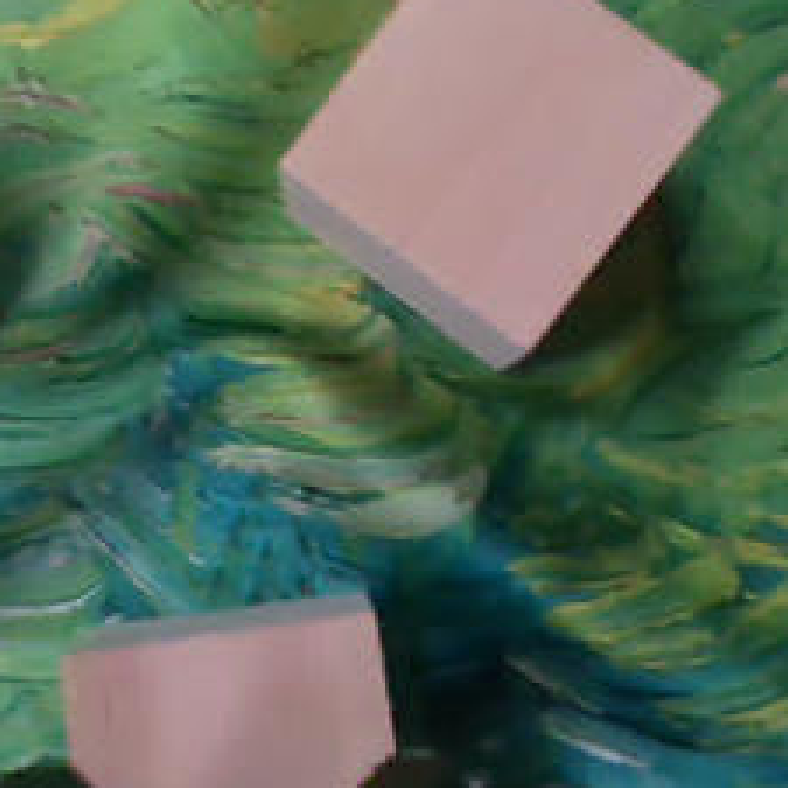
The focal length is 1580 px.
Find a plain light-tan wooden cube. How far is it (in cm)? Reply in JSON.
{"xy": [499, 134], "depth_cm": 29.4}
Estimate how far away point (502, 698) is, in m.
0.340
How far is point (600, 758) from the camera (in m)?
0.338
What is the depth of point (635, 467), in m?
0.344
